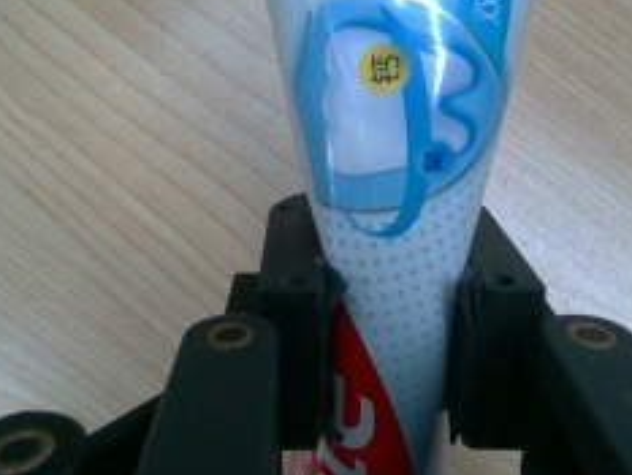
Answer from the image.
Q1. For this image, determine the depth of the surface at x=80, y=408.
(A) 0.092 m
(B) 0.171 m
(C) 0.027 m
(D) 0.050 m
A1. B

Q2. what is distance of the surface at x=74, y=340 to the camera
(A) 0.298 m
(B) 0.059 m
(C) 0.174 m
(D) 0.101 m
A2. C

Q3. What is the Euclidean distance between the surface at x=391, y=280 and the surface at x=80, y=408?
(A) 0.195 m
(B) 0.129 m
A3. B

Q4. depth of the surface at x=391, y=280
(A) 0.128 m
(B) 0.078 m
(C) 0.029 m
(D) 0.047 m
A4. B

Q5. Distance from the surface at x=33, y=335 to the surface at x=36, y=253?
(A) 0.011 m
(B) 0.005 m
(C) 0.050 m
(D) 0.024 m
A5. D

Q6. What's the depth to the surface at x=36, y=253?
(A) 0.177 m
(B) 0.120 m
(C) 0.263 m
(D) 0.081 m
A6. A

Q7. Depth estimate for the surface at x=63, y=232, please.
(A) 0.177 m
(B) 0.316 m
(C) 0.100 m
A7. A

Q8. From the camera, how far is the surface at x=600, y=229?
(A) 0.357 m
(B) 0.163 m
A8. B

